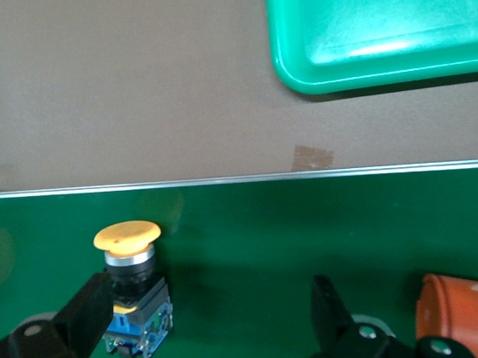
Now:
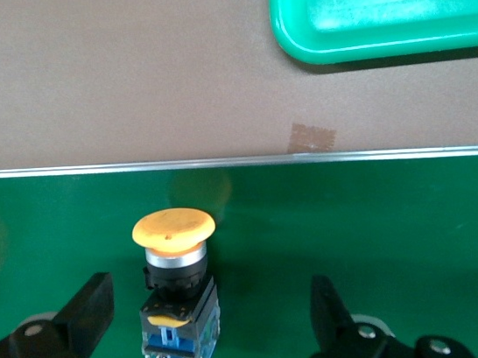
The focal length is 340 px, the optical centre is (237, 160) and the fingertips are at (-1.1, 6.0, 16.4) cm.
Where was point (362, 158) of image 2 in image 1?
[351, 174]
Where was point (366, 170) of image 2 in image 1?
[350, 184]
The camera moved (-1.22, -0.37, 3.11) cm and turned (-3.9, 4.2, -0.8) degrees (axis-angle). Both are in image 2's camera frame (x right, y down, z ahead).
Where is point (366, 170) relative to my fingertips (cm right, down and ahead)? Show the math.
Match in image 1: (350, 184)
Lens distortion: small
With the camera's turn undone = (350, 184) rotated by (3.9, -4.2, 0.8) degrees = (322, 162)
Disparity in x = 322 - 366 = -44 px
Pixels from centre = 322 - 237 = 85 px
Depth = (focal length * move right - pixels from centre * move ahead) / disparity = (340 * (-1.22) - 85 * 3.11) / (-44) = (-414.8 - 264.35) / (-44) = -679.15 / (-44) = 15.4 cm
Right of the camera = (x - centre x) * depth / focal length = (366 - 237) * 15.4 / 340 = 5.8 cm
Down from the camera = (y - centre y) * depth / focal length = (170 - 160) * 15.4 / 340 = 0.5 cm
From the fingertips = (right, down, depth) - fingertips = (5.8, 0.5, 15.4) - (-1.1, 6.0, 16.4) = (6.9, -5.5, -1.0) cm
Is that point where the fingertips would close? no
